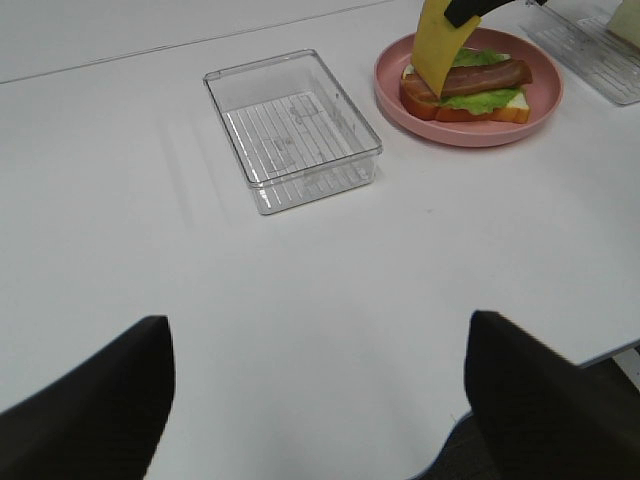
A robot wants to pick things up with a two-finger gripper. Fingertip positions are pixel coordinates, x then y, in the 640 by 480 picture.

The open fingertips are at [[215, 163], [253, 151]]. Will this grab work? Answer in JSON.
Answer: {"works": true}

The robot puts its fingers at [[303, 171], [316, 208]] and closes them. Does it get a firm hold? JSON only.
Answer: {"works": true}

